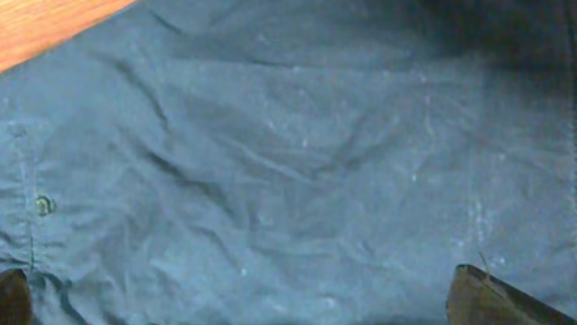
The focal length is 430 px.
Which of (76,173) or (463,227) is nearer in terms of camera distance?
(463,227)

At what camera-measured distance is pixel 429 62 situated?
250 mm

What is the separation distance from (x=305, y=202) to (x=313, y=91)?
0.072 meters

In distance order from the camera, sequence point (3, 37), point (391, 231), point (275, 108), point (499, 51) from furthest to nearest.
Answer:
point (3, 37) > point (275, 108) > point (391, 231) > point (499, 51)

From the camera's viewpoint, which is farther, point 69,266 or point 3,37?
point 3,37

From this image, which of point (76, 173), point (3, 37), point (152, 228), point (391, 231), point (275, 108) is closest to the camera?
point (391, 231)

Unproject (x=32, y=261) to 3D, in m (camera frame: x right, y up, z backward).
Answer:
(-0.219, -0.085, -0.340)

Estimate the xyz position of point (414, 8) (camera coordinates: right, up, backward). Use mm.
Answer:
(71, 88, -249)

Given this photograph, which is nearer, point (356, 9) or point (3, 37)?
point (356, 9)

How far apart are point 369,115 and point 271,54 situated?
7.4cm

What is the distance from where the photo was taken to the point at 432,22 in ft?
0.809

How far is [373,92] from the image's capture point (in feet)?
0.875

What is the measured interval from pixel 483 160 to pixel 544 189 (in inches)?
1.24

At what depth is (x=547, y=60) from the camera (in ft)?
0.755

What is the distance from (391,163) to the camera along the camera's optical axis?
26.3 centimetres

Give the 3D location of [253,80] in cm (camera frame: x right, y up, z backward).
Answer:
(-2.4, 5.5, -28.3)

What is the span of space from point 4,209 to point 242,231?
22.7 centimetres

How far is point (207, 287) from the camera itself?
29.2 centimetres

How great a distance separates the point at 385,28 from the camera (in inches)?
10.03

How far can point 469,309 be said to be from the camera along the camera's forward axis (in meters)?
0.091

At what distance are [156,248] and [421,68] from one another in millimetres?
215

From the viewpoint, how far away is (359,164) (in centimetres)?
26.9

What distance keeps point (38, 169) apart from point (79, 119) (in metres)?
0.062
